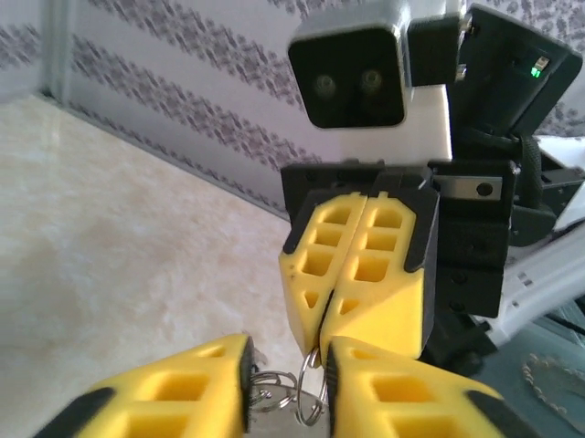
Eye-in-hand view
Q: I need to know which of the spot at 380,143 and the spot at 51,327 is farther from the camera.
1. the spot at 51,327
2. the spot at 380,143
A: 1
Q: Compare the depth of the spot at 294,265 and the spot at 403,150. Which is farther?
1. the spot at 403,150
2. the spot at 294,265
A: 1
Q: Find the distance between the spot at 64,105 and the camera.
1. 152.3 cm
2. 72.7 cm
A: 2
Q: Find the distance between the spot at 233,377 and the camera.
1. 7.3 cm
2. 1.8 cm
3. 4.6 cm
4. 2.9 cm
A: 1
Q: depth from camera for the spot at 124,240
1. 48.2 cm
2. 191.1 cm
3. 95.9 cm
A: 1
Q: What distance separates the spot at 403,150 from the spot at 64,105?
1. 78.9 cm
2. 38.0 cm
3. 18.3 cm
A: 1
